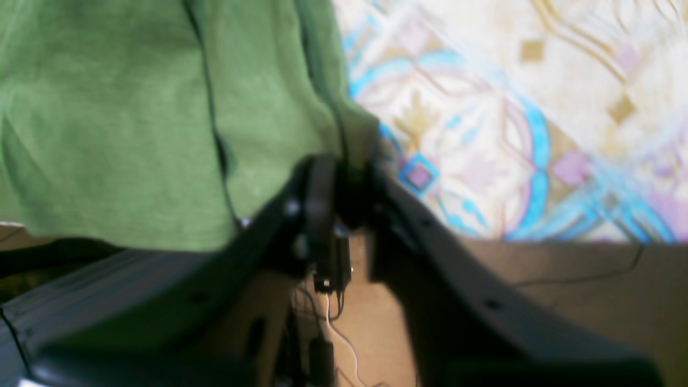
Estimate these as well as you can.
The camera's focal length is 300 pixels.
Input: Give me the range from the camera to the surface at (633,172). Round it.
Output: It's roughly 9 centimetres from the lens.
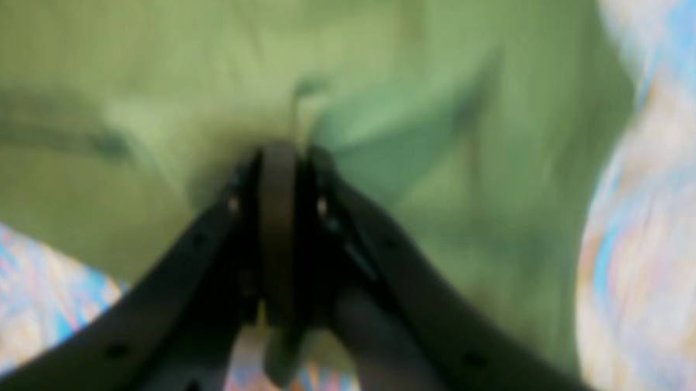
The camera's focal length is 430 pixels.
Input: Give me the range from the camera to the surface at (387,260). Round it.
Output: It's roughly 8 centimetres from the lens.
